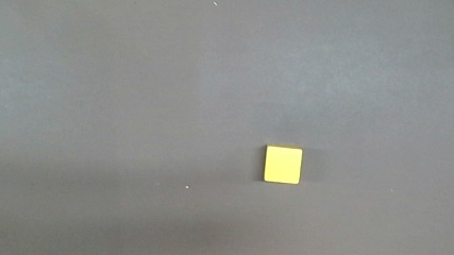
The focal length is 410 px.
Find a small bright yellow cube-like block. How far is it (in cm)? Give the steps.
Position in the image: (284, 160)
Edge pixels: (265, 162), (300, 166)
Span in the image = √((300 - 265)² + (166 - 162)²) = 35 px
True span ≈ 4.9 cm
Depth = focal length · true span / span in the image = 410 · 4.9 / 35 = 57.4 cm
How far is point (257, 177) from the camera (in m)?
0.626
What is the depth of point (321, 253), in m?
0.639
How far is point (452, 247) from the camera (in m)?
0.636
